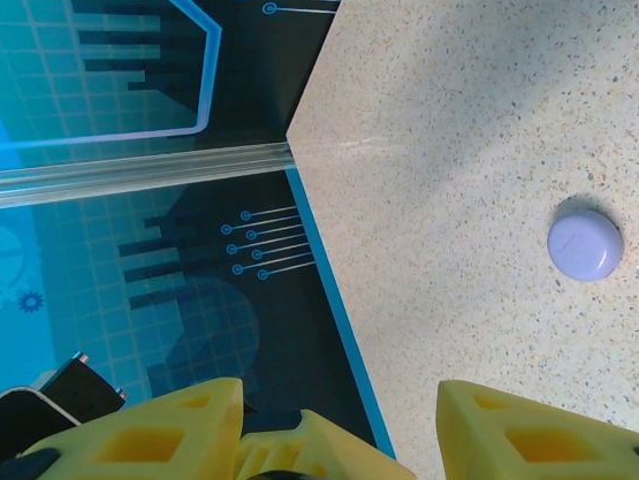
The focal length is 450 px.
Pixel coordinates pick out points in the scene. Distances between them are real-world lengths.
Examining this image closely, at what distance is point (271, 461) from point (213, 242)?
668 millimetres

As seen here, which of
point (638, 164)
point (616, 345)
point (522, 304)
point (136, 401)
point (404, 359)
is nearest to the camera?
point (638, 164)

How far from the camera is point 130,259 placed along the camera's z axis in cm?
71.5

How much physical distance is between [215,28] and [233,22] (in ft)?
0.073

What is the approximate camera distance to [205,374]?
686mm

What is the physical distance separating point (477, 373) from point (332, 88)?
0.404 metres

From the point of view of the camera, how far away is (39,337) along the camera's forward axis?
2.103 ft

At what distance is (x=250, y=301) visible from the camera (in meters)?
0.747

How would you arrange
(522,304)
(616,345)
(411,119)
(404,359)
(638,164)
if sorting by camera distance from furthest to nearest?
(404,359)
(411,119)
(522,304)
(616,345)
(638,164)

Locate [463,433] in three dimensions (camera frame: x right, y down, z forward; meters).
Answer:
(0.026, 0.035, 0.080)

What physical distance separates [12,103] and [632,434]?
682 millimetres

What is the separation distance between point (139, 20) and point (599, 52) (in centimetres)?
45.9

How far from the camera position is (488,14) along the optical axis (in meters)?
0.348

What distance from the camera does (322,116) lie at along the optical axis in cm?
65.3

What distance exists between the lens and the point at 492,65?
0.354 metres

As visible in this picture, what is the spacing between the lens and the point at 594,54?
278 mm

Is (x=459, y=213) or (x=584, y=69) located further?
(x=459, y=213)

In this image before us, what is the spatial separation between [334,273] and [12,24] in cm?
50.2

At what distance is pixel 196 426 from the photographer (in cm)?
7.1

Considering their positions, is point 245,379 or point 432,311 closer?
point 432,311

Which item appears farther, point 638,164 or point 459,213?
point 459,213

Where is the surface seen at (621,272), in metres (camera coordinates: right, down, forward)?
(0.200, 0.021, 0.289)

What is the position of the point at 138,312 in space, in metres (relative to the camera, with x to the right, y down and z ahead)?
(-0.272, 0.109, 0.690)
